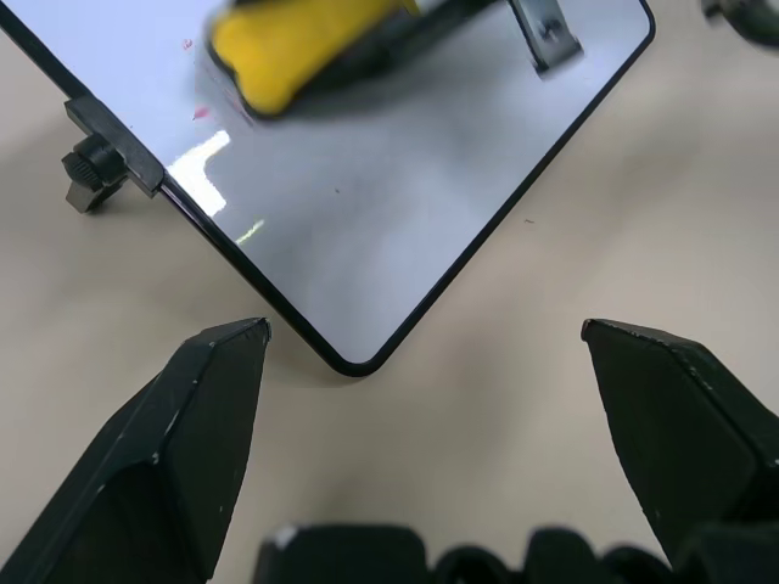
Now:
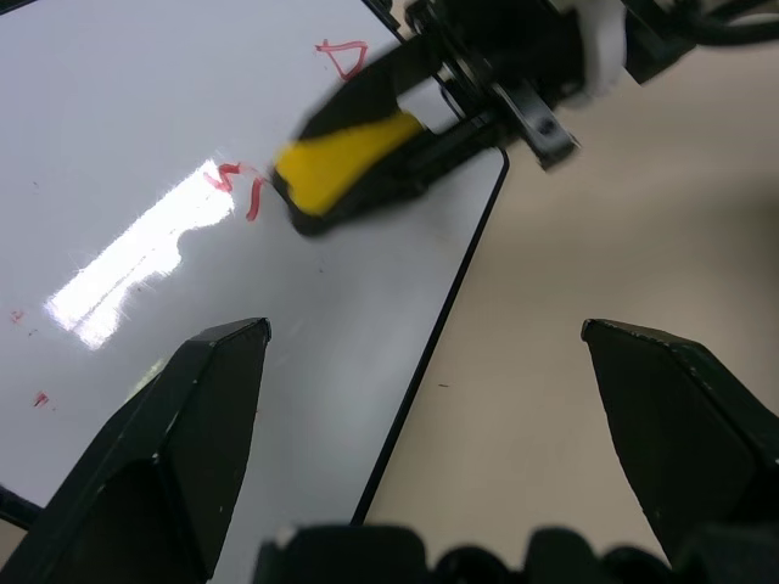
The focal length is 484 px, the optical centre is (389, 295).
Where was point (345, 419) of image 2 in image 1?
[431, 224]
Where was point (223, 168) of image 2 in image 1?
out of view
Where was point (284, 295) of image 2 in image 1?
[400, 99]
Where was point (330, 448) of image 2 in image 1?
[413, 243]
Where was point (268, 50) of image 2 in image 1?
out of view
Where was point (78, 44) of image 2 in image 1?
out of view
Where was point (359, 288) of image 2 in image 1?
[469, 116]
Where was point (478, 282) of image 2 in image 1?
[587, 147]
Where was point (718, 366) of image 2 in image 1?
on the gripper
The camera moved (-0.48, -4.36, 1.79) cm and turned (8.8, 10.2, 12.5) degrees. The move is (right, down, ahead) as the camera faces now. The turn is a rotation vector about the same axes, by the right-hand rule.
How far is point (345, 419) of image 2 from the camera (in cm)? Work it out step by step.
In image 1: (431, 224)
Lens distortion: small
Without the rotation = (431, 224) rotated by (-8.8, -10.2, -12.5) degrees = (337, 300)
Disparity in y = 300 - 419 = -119 px
Pixels from centre = 300 - 295 = 5 px
Depth = (focal length × move down - pixels from centre × move ahead) / disparity = (484 × (-4.36) - 5 × 1.79) / (-119) = (-2110.24 - 8.95) / (-119) = -2119.19 / (-119) = 17.8 cm
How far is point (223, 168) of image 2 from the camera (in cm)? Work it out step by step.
In image 1: out of view, so can't triangulate
Depth ≈ 18.2 cm
